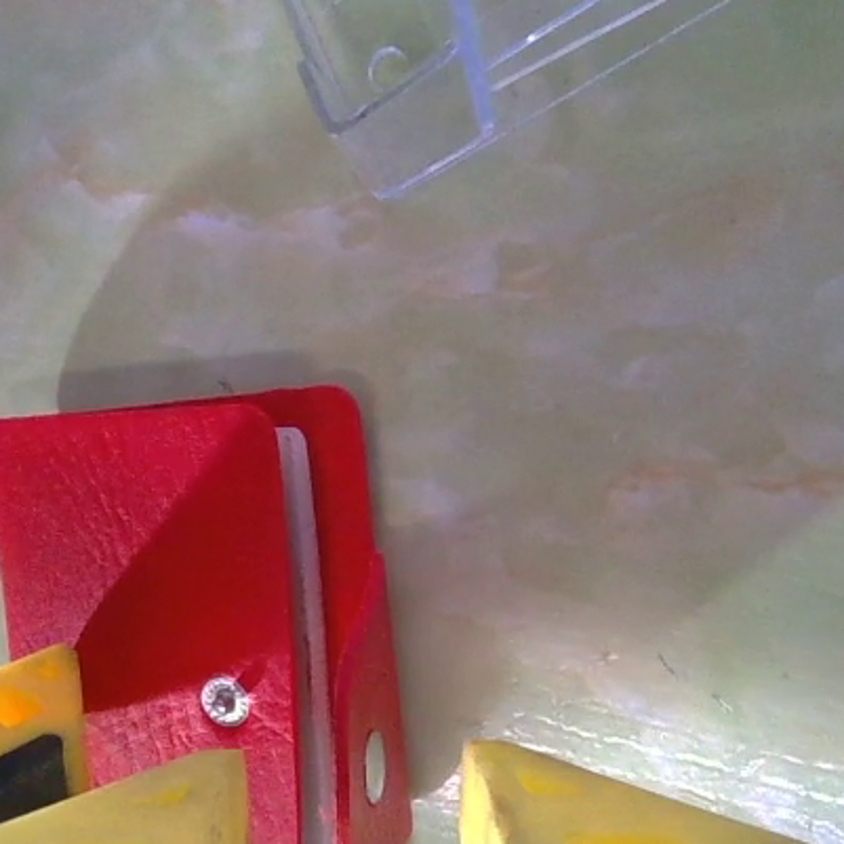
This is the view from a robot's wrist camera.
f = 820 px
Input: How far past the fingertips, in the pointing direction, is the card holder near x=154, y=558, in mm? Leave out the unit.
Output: 60
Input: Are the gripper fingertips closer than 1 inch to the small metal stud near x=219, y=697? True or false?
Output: false
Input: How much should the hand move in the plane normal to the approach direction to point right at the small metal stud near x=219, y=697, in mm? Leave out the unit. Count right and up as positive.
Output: (-23, -27)
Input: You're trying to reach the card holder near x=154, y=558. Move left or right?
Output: left
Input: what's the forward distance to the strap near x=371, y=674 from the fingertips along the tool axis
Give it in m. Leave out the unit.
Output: 0.042
